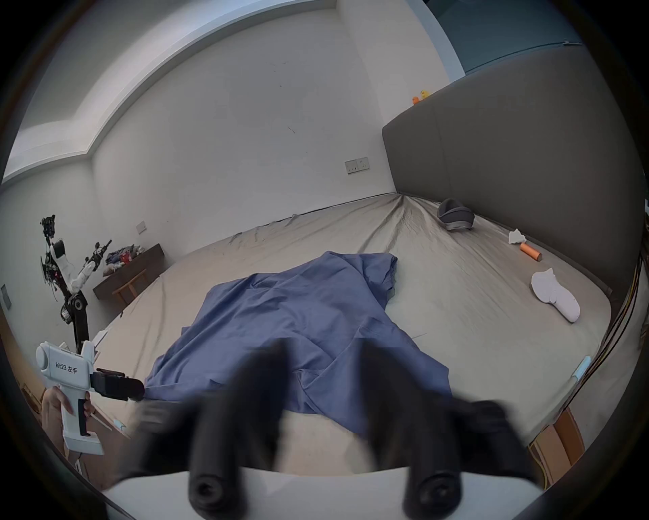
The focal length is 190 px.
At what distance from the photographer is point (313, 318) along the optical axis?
35.9cm

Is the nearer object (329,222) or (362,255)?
(362,255)

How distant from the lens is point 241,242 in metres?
1.17

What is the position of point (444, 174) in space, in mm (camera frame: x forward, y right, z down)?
(658, 508, -364)

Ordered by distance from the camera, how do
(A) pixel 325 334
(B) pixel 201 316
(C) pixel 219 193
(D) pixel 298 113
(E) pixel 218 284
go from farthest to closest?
(C) pixel 219 193, (D) pixel 298 113, (E) pixel 218 284, (B) pixel 201 316, (A) pixel 325 334

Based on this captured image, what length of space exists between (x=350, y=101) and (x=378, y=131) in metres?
0.31

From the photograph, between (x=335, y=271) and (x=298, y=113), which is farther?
(x=298, y=113)

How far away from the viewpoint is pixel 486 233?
44.3 cm

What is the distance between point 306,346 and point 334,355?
5.1 centimetres

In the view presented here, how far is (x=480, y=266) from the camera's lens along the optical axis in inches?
13.32

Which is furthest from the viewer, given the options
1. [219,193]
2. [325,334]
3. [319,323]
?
[219,193]

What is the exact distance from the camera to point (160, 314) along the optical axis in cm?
56.2

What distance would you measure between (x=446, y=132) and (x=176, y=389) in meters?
1.07

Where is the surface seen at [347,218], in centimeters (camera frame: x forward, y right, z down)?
(97.1, 11.7, -21.8)

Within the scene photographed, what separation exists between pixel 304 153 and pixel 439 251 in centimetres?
120.4

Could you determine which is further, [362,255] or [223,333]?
[362,255]

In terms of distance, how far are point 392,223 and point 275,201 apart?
0.99 m

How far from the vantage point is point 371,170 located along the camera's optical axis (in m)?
1.33

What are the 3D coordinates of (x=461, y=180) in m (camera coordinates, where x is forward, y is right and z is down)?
(0.564, 0.514, -0.301)

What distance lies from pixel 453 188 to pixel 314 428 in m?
0.86

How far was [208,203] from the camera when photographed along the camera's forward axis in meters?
1.38

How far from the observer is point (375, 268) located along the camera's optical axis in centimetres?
40.0

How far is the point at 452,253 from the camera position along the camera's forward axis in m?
0.42
